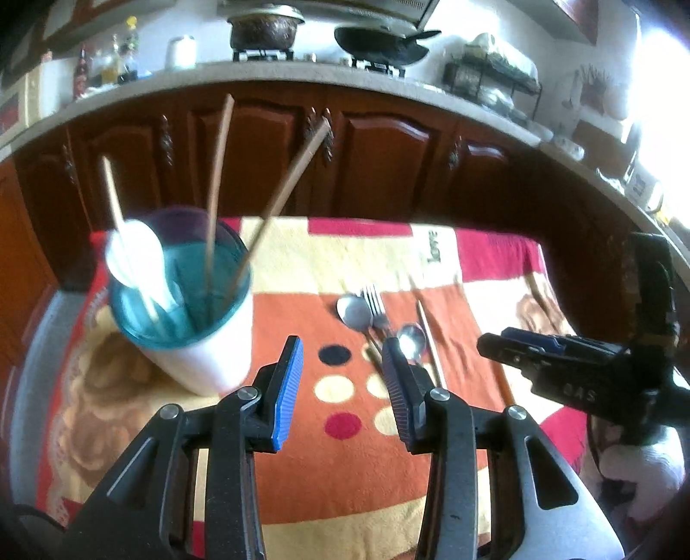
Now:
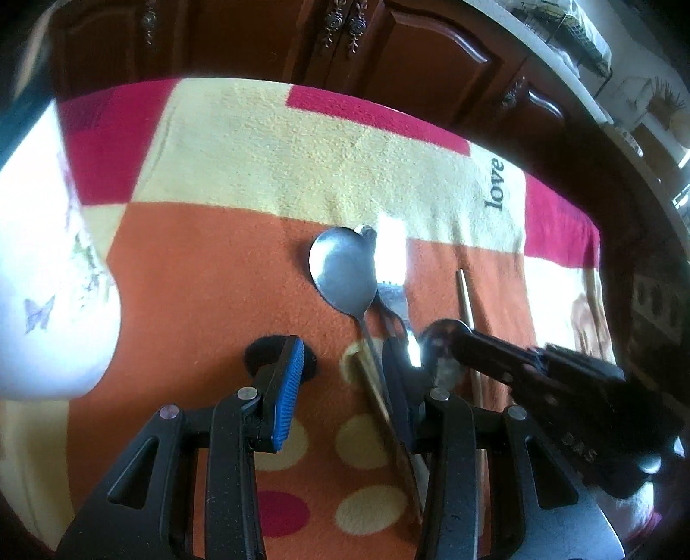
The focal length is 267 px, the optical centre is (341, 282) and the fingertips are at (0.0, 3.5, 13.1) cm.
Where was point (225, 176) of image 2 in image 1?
[286, 277]
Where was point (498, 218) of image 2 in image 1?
[439, 266]
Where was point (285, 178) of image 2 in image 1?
[317, 274]
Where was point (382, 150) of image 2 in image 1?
[362, 248]
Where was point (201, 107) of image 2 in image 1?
[261, 239]
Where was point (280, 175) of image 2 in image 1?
[314, 272]
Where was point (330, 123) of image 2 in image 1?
[333, 240]
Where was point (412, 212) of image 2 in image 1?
[385, 278]
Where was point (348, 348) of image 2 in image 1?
[364, 346]
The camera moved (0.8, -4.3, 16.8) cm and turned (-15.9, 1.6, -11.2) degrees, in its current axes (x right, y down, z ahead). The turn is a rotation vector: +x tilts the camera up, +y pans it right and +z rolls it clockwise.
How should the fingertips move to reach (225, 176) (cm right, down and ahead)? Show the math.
In image 1: (286, 277)
Lens distortion: too large to triangulate
Estimated depth ≈ 15.3 cm
Right of the camera ≈ -7.6 cm
Down from the camera ≈ -6.9 cm
Offset = (right, down, depth) - fingertips = (-7.6, -6.9, 15.3) - (0.0, 3.5, 13.1) = (-7.6, -10.4, 2.2) cm
Is that point where the fingertips would close? no
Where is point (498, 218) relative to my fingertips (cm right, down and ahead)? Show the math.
In image 1: (439, 266)
Lens distortion: too large to triangulate
Estimated depth ≈ 21.2 cm
Right of the camera ≈ 14.7 cm
Down from the camera ≈ -6.0 cm
Offset = (right, down, depth) - fingertips = (14.7, -6.0, 21.2) - (0.0, 3.5, 13.1) = (14.7, -9.5, 8.1) cm
Is that point where the fingertips would close? no
